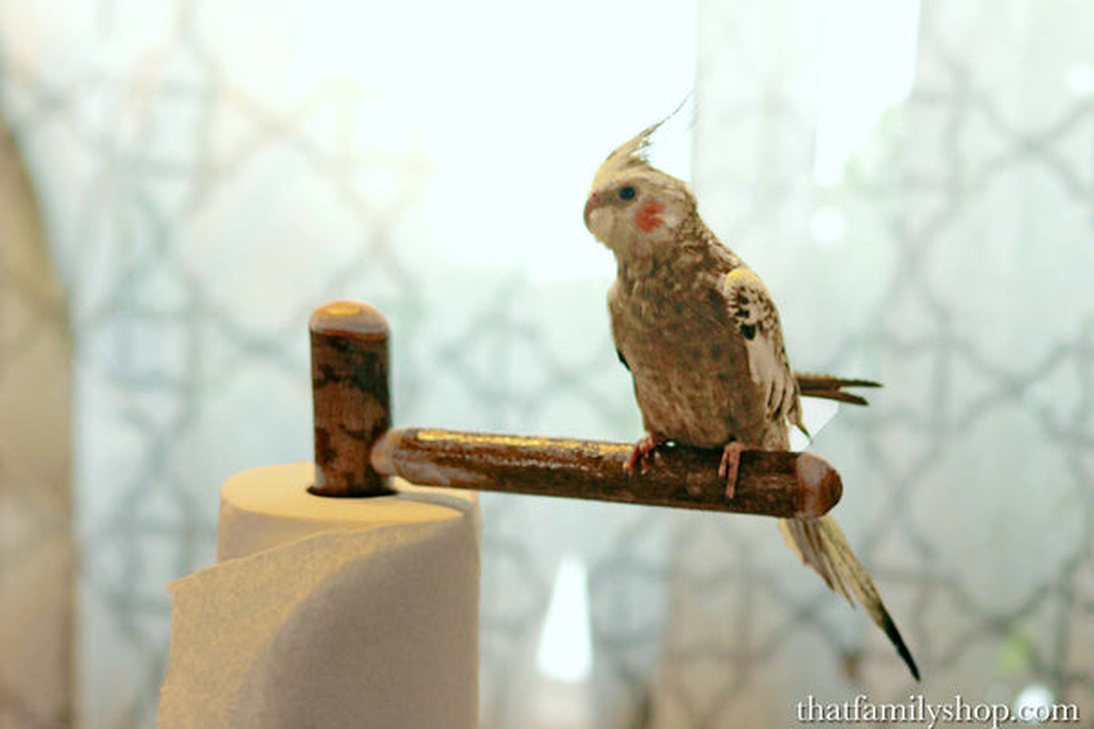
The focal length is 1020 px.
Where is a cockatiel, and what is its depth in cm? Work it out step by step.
Position in the image: (712, 347)
Endpoints: (608, 161), (914, 675)
Size in the image = √((914 − 608)² + (675 − 161)²) = 598 px
Real size ≈ 26.8 cm
Depth = focal length × real size ÷ size in the image = 1020 × 26.8 ÷ 598 = 45.7 cm
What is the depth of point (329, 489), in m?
0.519
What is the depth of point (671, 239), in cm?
45.4
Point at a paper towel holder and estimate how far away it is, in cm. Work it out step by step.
Position in the image: (516, 458)
Endpoints: (314, 403), (828, 507)
Size in the image = √((828 − 314)² + (507 − 403)²) = 524 px
Real size ≈ 25.3 cm
Depth = focal length × real size ÷ size in the image = 1020 × 25.3 ÷ 524 = 49.2 cm
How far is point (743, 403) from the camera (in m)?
0.458
